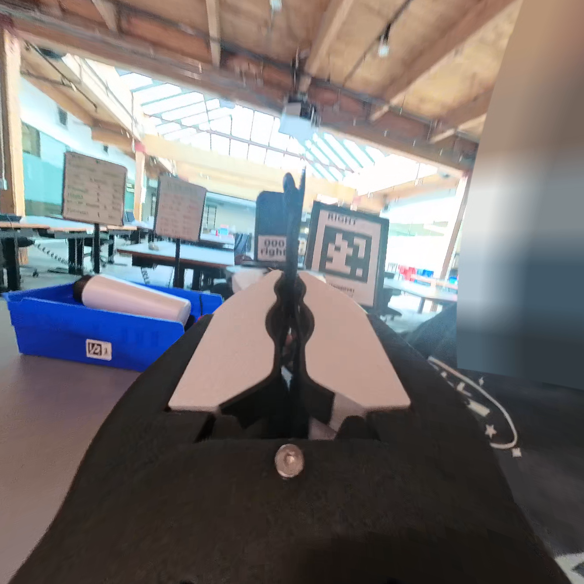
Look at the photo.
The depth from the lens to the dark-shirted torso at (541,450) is 0.20 m.
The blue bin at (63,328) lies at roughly 0.39 m from the camera.
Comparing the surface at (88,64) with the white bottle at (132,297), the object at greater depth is the surface at (88,64).
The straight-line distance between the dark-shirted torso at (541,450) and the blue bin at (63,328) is 0.60 m.
